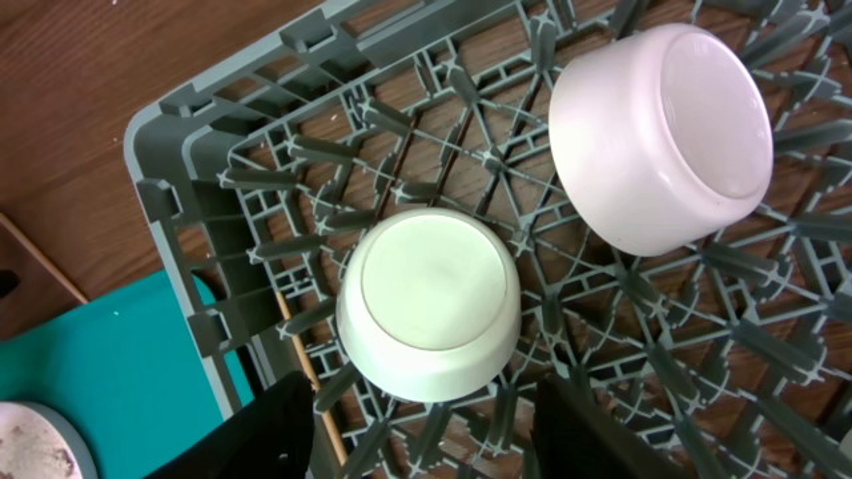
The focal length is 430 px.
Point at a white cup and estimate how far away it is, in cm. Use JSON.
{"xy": [660, 131], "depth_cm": 17.8}
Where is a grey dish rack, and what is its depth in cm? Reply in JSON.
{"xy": [253, 174], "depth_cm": 29.7}
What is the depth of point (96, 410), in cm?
44.3
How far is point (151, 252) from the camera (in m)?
0.41
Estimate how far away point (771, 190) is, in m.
0.27
